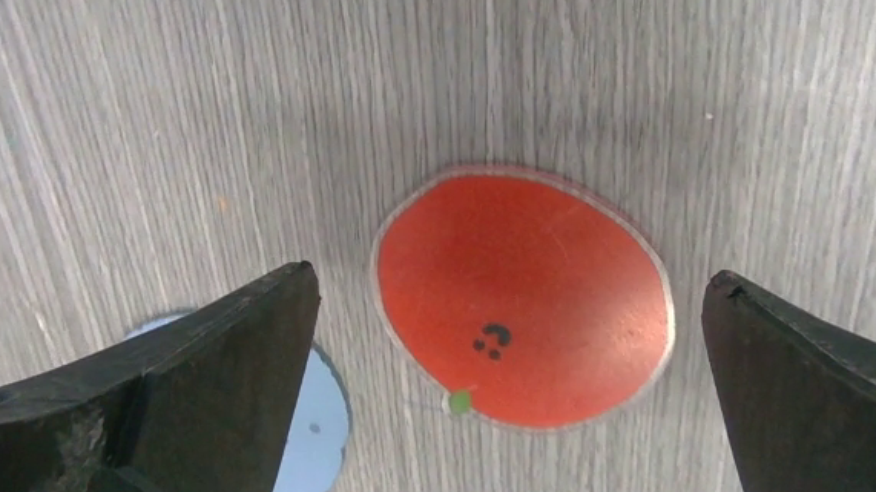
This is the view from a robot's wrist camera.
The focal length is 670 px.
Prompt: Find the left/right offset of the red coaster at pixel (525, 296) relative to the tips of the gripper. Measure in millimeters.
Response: 5 mm right

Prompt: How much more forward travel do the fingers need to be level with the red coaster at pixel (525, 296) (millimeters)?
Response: 18 mm

